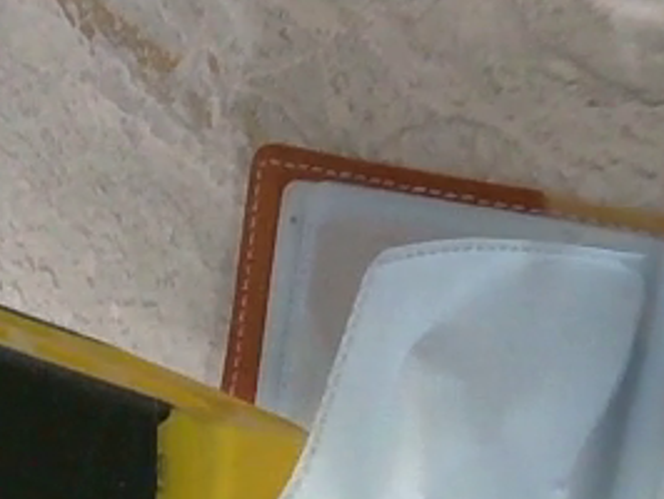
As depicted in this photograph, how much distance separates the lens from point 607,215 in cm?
14.5

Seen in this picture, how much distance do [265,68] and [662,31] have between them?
0.078m

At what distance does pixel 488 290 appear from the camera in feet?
0.397

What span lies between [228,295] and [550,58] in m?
0.081

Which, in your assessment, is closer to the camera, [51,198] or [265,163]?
[265,163]

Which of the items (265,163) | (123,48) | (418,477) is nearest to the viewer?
(418,477)

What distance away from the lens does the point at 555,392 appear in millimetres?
129

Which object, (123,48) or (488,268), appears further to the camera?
(123,48)

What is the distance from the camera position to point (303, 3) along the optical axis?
18.5 cm

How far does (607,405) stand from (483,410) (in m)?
0.022

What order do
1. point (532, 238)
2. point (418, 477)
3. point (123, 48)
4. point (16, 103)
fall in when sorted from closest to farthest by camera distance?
point (418, 477) < point (532, 238) < point (123, 48) < point (16, 103)

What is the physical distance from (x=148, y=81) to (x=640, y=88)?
4.36 inches

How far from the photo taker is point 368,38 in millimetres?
175

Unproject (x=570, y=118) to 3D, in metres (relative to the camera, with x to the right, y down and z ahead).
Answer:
(0.037, -0.020, 0.149)

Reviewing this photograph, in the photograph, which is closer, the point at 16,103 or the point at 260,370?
the point at 260,370

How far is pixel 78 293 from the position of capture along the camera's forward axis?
0.230 m

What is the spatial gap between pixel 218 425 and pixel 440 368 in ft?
0.098

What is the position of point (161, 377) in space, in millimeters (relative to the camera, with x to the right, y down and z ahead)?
(-22, 17, 129)

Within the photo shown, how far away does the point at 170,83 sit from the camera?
208 mm

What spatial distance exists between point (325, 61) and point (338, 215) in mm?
28

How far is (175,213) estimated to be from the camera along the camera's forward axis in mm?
207

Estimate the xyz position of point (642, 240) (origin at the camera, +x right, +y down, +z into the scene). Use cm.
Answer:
(4.5, -0.1, 14.0)

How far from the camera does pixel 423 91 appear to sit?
0.167 meters
